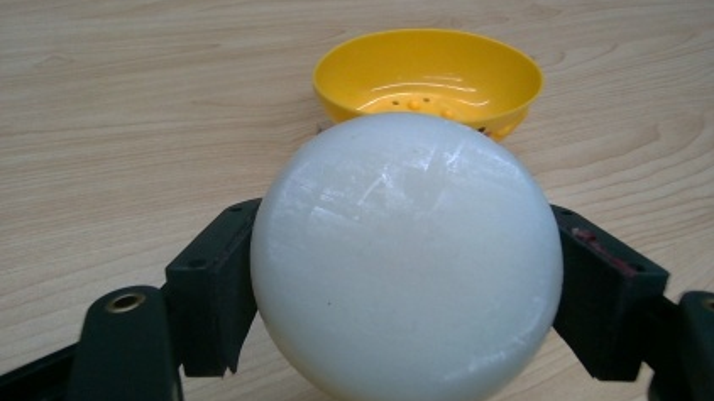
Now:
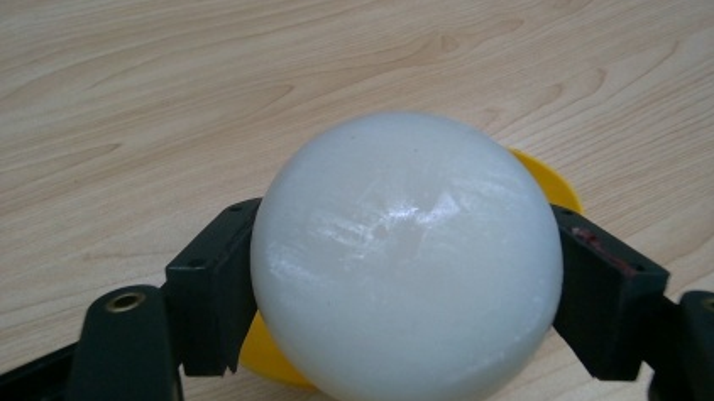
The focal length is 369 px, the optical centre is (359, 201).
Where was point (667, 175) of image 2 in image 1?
[605, 113]
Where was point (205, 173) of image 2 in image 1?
[281, 69]
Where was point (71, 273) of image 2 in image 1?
[184, 109]
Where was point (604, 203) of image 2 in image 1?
[561, 122]
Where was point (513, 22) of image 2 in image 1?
[502, 18]
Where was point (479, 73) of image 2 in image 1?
hidden
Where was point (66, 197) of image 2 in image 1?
[181, 68]
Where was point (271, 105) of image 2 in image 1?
[329, 39]
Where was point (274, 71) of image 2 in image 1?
[331, 21]
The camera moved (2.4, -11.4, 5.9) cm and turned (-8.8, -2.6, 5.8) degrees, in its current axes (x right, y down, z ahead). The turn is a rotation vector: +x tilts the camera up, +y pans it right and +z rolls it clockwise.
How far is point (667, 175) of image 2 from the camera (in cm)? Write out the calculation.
In image 1: (605, 113)
Lens distortion: small
Without the rotation = (605, 113) rotated by (8.8, 2.6, -5.8) degrees = (631, 18)
Parallax in y = 18 - 175 = -157 px
Pixels from centre = 18 - 201 = -183 px
Depth = (focal length * move down - pixels from centre * move ahead) / parallax = (369 * (-11.4) - (-183) * 5.9) / (-157) = (-4206.6 - (-1079.7)) / (-157) = -3126.9 / (-157) = 19.9 cm
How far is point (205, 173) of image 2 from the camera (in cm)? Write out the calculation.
In image 1: (281, 69)
Lens distortion: small
Without the rotation = (281, 69) rotated by (8.8, 2.6, -5.8) degrees = (277, 11)
Parallax in y = 11 - 173 = -162 px
Pixels from centre = 11 - 201 = -190 px
Depth = (focal length * move down - pixels from centre * move ahead) / parallax = (369 * (-11.4) - (-190) * 5.9) / (-162) = (-4206.6 - (-1121)) / (-162) = -3085.6 / (-162) = 19.0 cm
